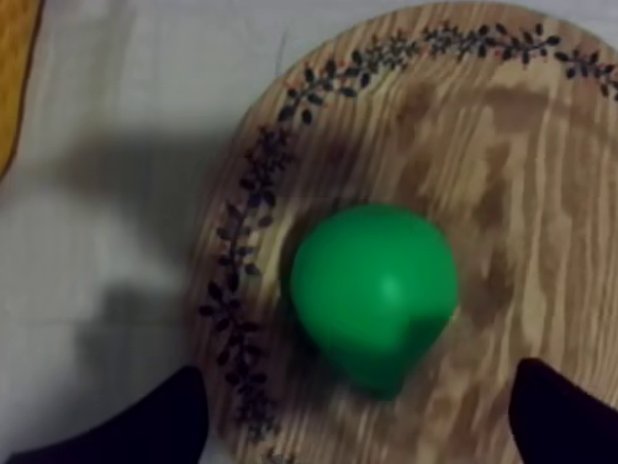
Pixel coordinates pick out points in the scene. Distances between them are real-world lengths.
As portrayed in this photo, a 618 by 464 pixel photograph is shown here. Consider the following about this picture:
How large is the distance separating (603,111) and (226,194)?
208 millimetres

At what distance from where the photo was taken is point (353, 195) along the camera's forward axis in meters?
0.230

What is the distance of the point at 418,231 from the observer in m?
0.195

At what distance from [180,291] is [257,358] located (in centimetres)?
5.3

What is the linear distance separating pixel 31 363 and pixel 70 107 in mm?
149

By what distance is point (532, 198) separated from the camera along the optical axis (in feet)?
0.740

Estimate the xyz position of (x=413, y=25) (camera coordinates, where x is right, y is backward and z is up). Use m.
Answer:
(0.053, -0.228, 0.108)

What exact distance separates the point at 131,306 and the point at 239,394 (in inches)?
2.91

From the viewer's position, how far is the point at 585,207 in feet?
0.733

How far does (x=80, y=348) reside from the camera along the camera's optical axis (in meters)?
0.240

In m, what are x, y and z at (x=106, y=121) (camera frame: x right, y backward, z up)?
(-0.112, -0.240, 0.060)

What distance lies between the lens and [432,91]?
22.8 centimetres

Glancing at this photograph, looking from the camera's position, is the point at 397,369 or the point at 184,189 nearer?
the point at 397,369

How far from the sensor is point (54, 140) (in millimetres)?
241

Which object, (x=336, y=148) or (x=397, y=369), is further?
(x=336, y=148)

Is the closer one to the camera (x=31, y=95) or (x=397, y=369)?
(x=397, y=369)

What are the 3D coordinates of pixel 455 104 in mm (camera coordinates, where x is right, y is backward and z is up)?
(73, -228, 65)

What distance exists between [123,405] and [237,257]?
0.110m

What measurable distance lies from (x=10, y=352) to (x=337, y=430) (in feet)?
0.649

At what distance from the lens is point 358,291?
0.187 m

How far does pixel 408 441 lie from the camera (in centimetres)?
22.3
